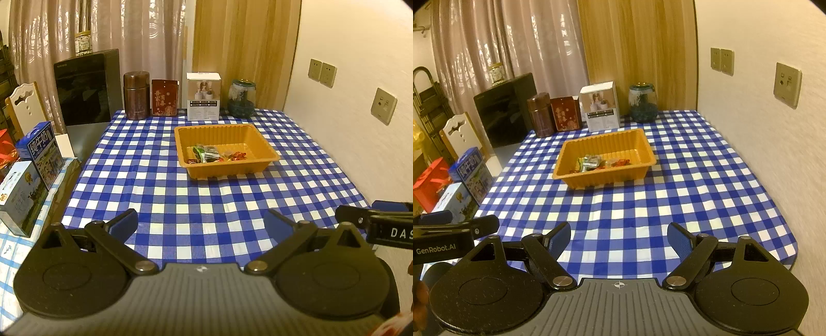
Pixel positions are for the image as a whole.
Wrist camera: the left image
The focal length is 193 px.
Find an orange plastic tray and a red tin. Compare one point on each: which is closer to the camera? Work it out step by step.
Orange plastic tray: at (268, 151), depth ≈ 54.2 cm
Red tin: at (164, 97), depth ≈ 75.5 cm
Compare the depths: 54.2 < 75.5
Closer to the camera: orange plastic tray
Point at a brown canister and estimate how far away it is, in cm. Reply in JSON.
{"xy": [136, 96], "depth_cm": 71.6}
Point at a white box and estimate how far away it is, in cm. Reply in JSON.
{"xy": [204, 96], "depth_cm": 73.8}
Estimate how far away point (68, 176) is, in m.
0.90
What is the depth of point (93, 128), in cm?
95.7
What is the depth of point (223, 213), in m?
0.43
